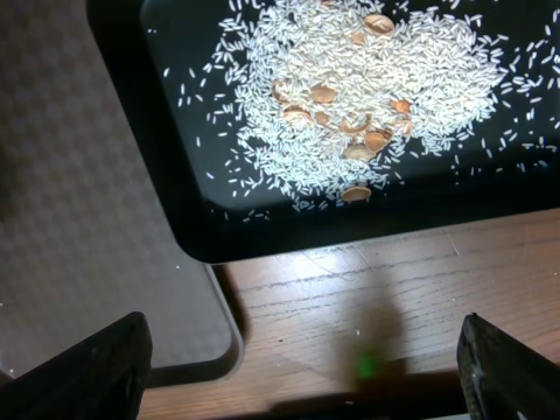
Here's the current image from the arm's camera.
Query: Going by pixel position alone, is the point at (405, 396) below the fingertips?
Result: Yes.
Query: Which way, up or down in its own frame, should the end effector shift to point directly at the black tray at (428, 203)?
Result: Down.
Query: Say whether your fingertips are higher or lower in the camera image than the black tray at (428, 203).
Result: Lower.
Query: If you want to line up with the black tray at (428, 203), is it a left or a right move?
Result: Right.
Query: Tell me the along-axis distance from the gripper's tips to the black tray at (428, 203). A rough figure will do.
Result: 17 cm.
